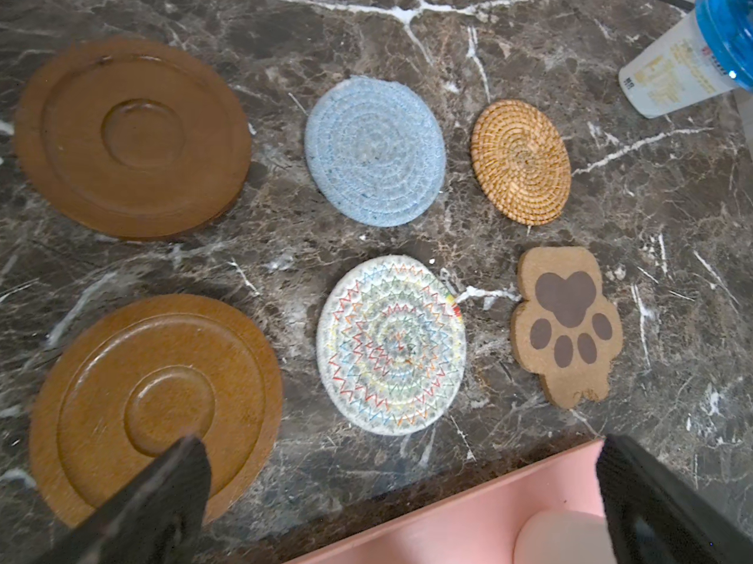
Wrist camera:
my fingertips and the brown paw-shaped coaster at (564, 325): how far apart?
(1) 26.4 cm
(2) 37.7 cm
(1)
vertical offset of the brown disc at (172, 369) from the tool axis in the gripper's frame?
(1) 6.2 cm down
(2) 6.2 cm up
(1)
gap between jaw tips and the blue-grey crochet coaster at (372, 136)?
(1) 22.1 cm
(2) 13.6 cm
(1)
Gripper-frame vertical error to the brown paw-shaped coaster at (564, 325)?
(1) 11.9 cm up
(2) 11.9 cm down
(2)
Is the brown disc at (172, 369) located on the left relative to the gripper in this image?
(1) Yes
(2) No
(1)
